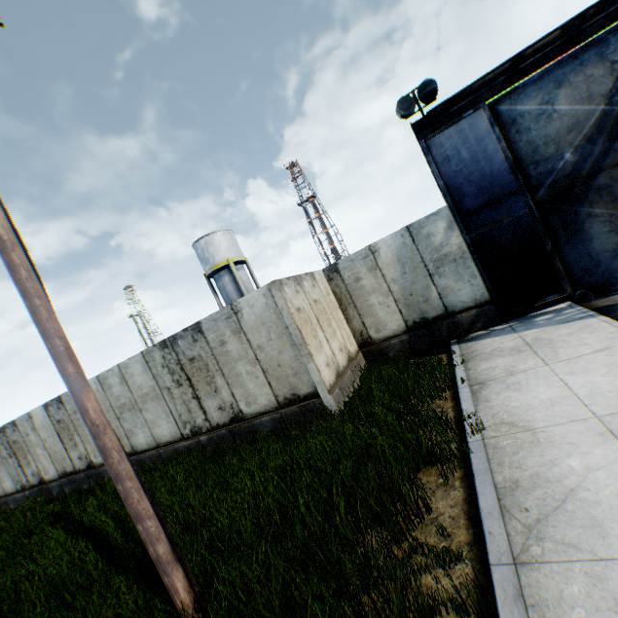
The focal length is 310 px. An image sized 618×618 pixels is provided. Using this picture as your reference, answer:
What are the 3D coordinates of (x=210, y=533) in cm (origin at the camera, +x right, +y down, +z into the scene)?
(-152, 348, 481)

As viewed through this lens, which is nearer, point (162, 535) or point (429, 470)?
point (162, 535)

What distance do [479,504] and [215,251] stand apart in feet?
93.0

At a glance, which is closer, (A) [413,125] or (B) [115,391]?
(A) [413,125]

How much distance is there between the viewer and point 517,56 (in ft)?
25.4

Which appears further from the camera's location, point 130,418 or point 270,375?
point 130,418

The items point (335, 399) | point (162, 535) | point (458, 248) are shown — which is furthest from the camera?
point (458, 248)

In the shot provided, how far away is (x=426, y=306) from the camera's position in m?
9.28

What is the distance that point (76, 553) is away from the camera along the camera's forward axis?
5883 mm

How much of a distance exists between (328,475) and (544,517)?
2841 millimetres

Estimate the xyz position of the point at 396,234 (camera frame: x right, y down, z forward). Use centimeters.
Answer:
(259, -221, 921)

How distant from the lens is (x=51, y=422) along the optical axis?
1189 centimetres

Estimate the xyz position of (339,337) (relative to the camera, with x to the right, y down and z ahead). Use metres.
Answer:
(0.90, 0.84, 9.24)

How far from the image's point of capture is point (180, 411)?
9228mm

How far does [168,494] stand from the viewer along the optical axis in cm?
713

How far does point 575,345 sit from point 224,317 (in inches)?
294

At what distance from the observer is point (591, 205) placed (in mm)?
7550

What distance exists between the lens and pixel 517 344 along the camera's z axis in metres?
6.92

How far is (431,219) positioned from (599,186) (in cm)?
376

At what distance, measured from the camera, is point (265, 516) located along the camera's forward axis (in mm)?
4390

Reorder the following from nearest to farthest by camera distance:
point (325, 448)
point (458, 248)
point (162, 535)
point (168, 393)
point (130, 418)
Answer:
1. point (162, 535)
2. point (325, 448)
3. point (458, 248)
4. point (168, 393)
5. point (130, 418)

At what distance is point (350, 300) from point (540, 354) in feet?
17.3

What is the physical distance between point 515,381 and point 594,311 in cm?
362
